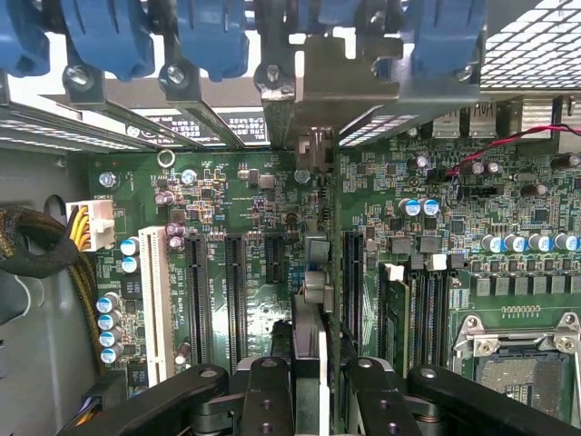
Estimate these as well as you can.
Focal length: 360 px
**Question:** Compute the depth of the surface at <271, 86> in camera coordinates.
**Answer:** 0.076 m

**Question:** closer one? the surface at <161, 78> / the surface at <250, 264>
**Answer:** The surface at <161, 78>

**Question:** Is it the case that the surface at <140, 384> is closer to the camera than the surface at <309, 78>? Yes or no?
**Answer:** No

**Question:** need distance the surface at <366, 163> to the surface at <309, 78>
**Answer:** 0.121 m

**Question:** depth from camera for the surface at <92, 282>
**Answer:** 0.184 m

